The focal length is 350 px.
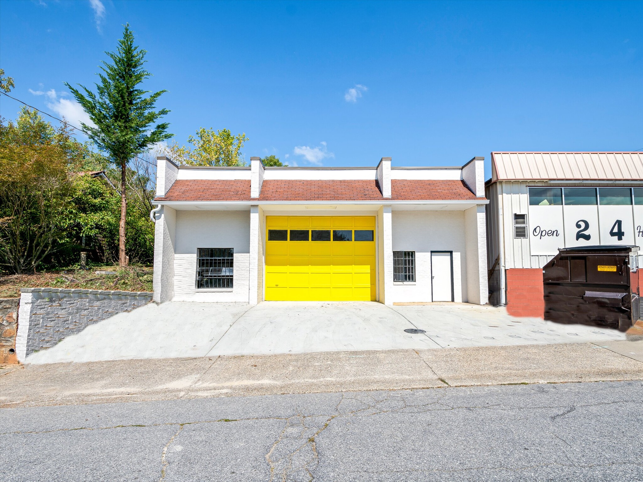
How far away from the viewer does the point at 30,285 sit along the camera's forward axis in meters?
10.3

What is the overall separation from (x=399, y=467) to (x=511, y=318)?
29.8ft

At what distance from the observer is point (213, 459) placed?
3.31 metres

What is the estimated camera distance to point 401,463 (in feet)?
10.3

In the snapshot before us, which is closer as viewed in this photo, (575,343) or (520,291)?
(575,343)

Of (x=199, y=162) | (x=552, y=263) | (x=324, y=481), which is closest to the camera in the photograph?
(x=324, y=481)

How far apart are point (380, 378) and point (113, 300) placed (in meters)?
8.56

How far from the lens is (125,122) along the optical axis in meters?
13.1

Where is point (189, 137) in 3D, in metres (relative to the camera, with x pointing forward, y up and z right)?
(26.80, 8.00, -10.22)

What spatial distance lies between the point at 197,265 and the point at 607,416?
40.1ft

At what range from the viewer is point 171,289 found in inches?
503

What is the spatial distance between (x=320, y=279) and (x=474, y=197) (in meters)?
6.51

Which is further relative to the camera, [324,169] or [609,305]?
[324,169]

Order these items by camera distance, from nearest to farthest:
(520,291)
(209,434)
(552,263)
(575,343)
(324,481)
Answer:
(324,481) < (209,434) < (575,343) < (552,263) < (520,291)

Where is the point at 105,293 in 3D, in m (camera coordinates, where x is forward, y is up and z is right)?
(10.16, -1.55, -6.34)

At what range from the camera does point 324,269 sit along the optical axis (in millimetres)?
13836

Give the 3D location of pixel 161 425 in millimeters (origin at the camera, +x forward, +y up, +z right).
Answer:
(4172, -2232, -1936)

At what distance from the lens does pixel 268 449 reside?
3479 mm

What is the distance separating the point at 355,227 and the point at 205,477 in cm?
1156

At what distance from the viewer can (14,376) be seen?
24.1 feet

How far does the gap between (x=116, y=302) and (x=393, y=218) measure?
10.0m

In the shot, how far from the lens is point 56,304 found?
905 cm

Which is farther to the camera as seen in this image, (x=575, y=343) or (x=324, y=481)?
(x=575, y=343)
